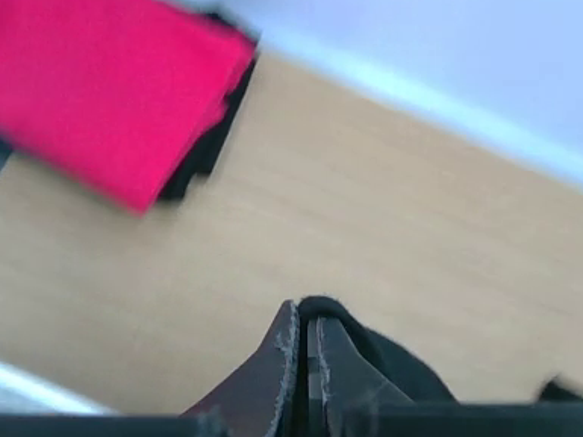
Query: How far away does the spot at pixel [456, 224] sit from the point where this was shot, in centimetres? Tell me briefly.
Result: That's 66cm.
Query: What's the camera's distance to the spot at pixel [41, 206], in centimetres? Tell me briefly.
Result: That's 57cm.
Query: Is the spot at pixel [341, 369] farther from the camera than the spot at pixel [194, 58], or is it the other way around? Tell me briefly.
Result: The spot at pixel [194, 58] is further.
